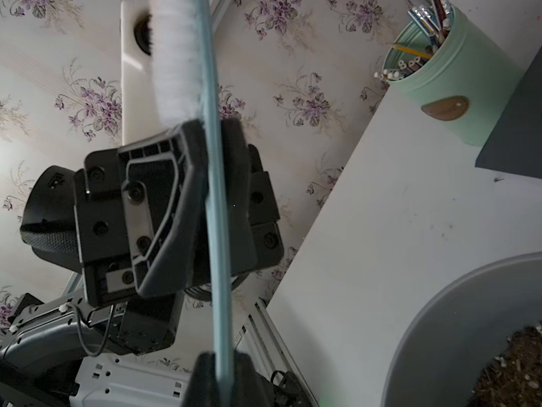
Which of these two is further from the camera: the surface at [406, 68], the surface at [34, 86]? The surface at [34, 86]
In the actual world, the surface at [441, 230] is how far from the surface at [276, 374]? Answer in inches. 14.0 in
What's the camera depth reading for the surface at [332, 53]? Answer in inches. 29.7 in
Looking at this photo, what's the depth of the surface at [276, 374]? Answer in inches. 25.1 in
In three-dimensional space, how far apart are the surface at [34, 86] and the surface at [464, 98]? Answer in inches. 27.6 in
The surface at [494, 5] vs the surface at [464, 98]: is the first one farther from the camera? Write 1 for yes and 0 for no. 1
